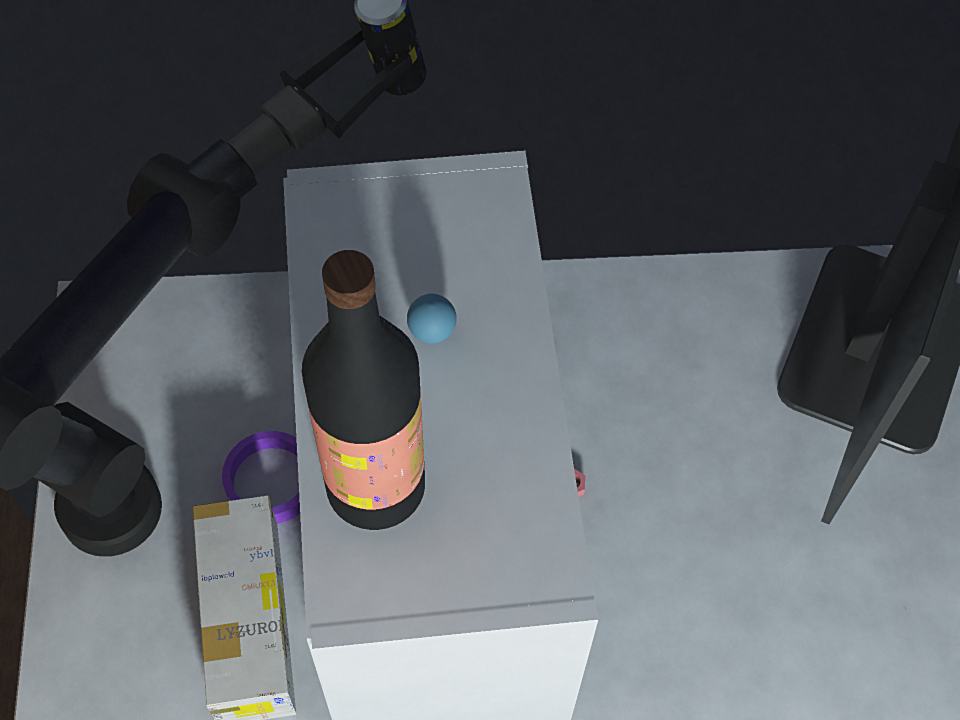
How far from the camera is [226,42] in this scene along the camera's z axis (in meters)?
2.61

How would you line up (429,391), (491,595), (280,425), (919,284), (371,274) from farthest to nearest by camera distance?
1. (280,425)
2. (919,284)
3. (429,391)
4. (491,595)
5. (371,274)

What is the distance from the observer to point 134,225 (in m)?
1.30

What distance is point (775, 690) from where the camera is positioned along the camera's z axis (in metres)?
1.31

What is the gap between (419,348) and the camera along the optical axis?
1.12m

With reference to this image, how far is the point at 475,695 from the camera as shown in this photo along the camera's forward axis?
1154 millimetres

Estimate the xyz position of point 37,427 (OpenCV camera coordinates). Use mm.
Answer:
(-349, 53, 1095)

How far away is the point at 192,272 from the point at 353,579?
1.43 metres

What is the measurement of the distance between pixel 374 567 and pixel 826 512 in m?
0.47

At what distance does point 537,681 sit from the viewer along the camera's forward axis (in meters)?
1.14

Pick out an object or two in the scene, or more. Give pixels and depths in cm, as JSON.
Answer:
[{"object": "bottle", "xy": [364, 402], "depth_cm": 87.2}, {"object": "can", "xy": [391, 40], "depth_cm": 139.3}]

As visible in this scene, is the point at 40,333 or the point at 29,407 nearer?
the point at 29,407

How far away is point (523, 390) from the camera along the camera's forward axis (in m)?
1.10

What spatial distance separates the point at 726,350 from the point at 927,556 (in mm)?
294

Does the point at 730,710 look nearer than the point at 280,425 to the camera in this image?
Yes

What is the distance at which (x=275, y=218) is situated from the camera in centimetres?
242.1

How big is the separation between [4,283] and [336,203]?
1.35 m

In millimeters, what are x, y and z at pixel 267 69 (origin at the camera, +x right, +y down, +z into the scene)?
(-395, -540, 2582)
